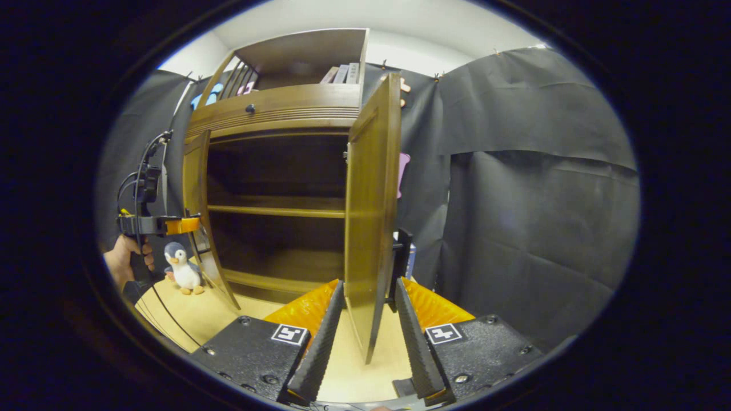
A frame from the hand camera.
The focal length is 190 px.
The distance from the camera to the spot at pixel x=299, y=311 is 4 in.
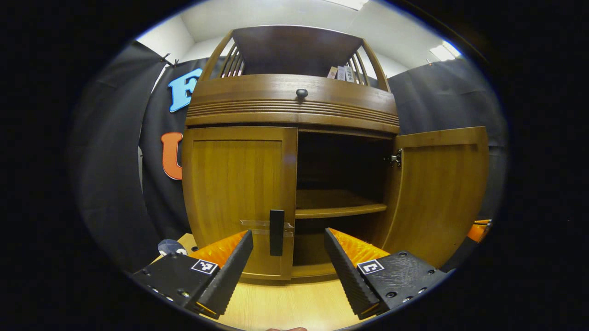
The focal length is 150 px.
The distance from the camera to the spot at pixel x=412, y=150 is 10 in.
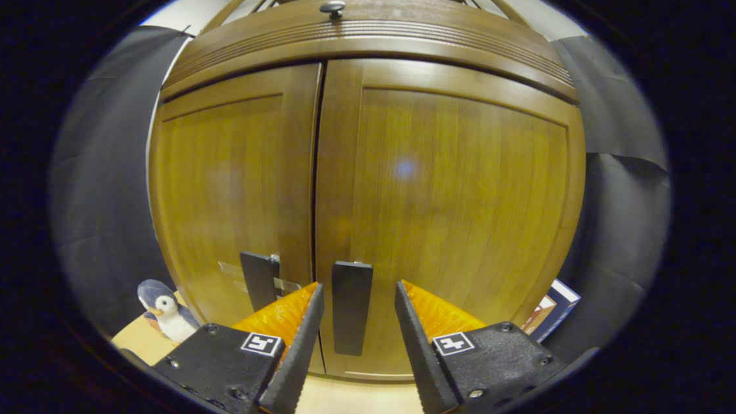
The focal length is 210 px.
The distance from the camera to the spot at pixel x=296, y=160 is 6 in.
